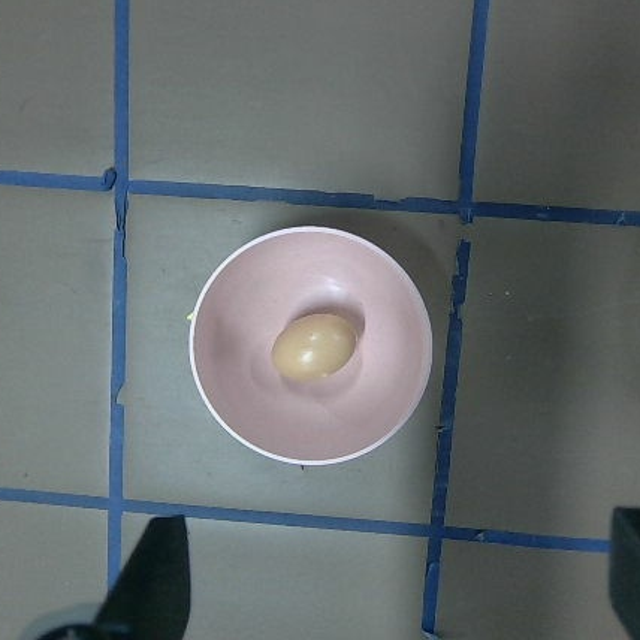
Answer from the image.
[request] You're trying to reach the egg at x=314, y=349. Move left or right?
A. right B. left
[reply] B
[request] How far does the hand need to go straight ahead to be even with the egg at x=314, y=349?
A. 293 mm B. 153 mm
[reply] A
[request] Is the bowl at x=234, y=373 within a radius of 100 mm around the gripper fingertips?
A. No B. Yes
[reply] A
